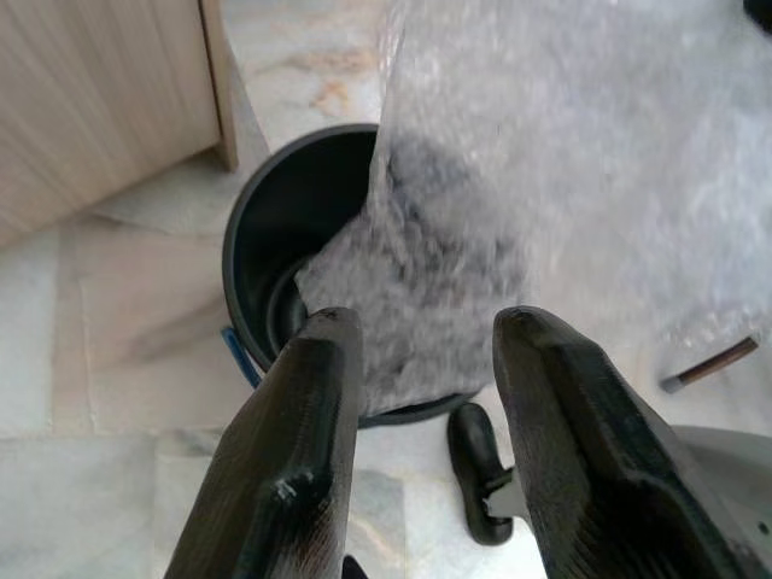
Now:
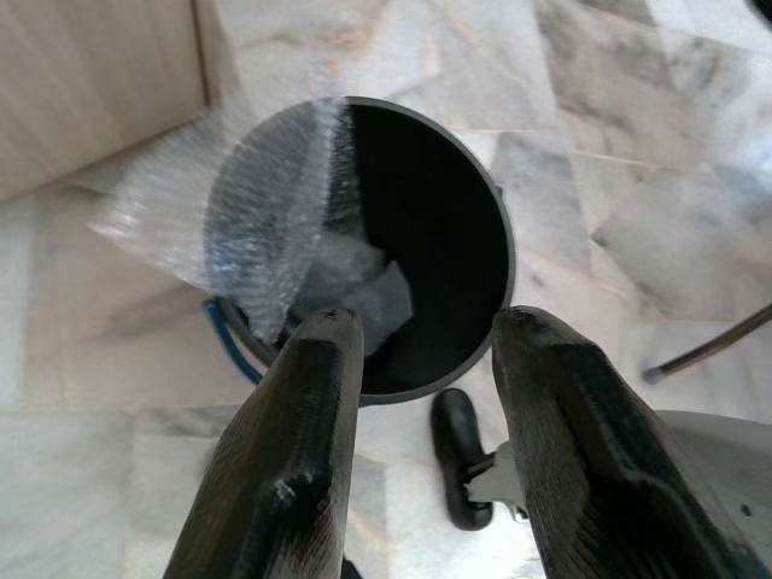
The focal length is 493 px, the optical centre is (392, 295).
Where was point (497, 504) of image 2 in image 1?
[516, 520]
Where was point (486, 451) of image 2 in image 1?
[505, 466]
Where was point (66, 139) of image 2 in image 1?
[88, 173]
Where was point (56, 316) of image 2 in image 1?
[80, 342]
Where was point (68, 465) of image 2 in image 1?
[93, 487]
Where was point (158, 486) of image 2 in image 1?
[181, 507]
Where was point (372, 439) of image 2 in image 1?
[390, 456]
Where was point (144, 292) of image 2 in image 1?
[163, 316]
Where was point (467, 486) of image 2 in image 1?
[486, 501]
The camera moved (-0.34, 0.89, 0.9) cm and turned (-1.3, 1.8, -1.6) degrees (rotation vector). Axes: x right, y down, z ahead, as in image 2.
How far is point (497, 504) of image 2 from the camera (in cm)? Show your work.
In image 1: (516, 520)
Lens distortion: small
Corrected for the turn = (516, 520) rotated by (1.3, -1.8, 1.6) degrees = (492, 508)
Shift in x = 492 − 497 = -5 px, too small to triangulate
Depth ≈ 71.0 cm
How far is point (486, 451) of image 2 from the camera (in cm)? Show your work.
In image 1: (505, 466)
Lens distortion: small
Corrected for the turn = (505, 466) rotated by (1.3, -1.8, 1.6) degrees = (483, 455)
Shift in y = 455 − 451 = 4 px, too small to triangulate
Depth ≈ 72.2 cm
